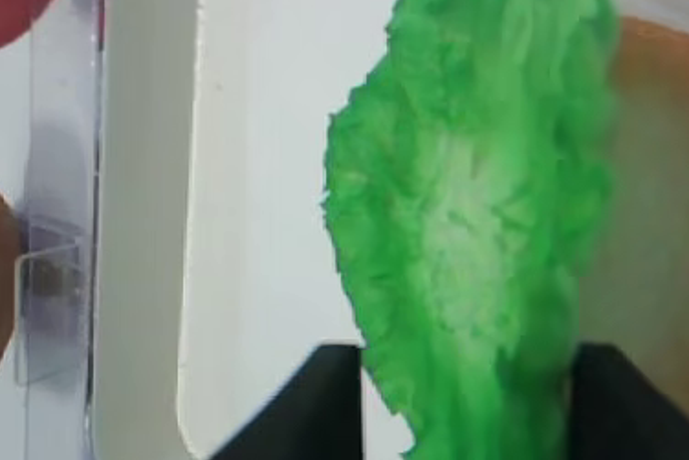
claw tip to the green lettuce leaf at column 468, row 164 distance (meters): 0.034
